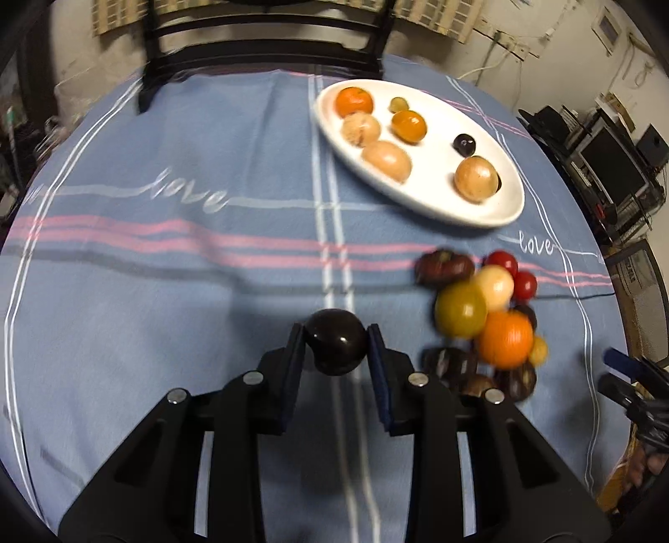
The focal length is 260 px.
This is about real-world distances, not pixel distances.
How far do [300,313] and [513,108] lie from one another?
1468 mm

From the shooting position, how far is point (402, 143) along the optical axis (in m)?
0.257

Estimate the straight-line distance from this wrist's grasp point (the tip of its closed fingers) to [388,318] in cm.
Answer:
5.1

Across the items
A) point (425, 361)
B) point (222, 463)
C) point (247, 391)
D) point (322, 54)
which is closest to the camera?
point (222, 463)

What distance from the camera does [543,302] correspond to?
0.201m

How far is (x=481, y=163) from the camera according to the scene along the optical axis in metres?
0.207

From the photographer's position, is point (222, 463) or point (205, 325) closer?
point (222, 463)

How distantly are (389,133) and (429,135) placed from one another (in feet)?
0.208

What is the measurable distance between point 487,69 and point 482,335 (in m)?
1.248

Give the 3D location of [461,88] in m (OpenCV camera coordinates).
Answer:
(0.275, -0.380, 0.407)

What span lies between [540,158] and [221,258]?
1.826ft

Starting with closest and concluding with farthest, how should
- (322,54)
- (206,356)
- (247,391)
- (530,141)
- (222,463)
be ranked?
(222,463)
(247,391)
(206,356)
(322,54)
(530,141)

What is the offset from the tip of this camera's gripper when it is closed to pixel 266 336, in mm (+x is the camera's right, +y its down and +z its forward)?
(-39, 7, 13)

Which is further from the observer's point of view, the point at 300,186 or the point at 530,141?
the point at 530,141

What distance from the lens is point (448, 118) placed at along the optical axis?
0.301 meters

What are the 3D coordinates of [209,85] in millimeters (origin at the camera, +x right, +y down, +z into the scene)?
(-171, -247, 259)

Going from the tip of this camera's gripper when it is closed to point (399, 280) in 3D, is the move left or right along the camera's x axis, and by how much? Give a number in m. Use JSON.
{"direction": "right", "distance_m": 0.048}

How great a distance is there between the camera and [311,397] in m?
0.134

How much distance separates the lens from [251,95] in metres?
0.255

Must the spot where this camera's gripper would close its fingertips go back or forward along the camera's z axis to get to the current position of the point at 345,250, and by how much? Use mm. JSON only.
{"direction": "forward", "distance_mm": 53}

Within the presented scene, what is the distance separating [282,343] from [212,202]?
11.8cm

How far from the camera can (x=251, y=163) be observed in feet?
0.665

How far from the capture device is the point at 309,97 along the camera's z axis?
0.278 m

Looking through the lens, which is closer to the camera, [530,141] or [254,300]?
[254,300]

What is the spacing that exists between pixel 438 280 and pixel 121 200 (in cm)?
25.7

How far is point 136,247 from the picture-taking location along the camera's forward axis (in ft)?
0.471

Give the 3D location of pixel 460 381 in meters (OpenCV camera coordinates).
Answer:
(0.079, 0.073, 0.134)
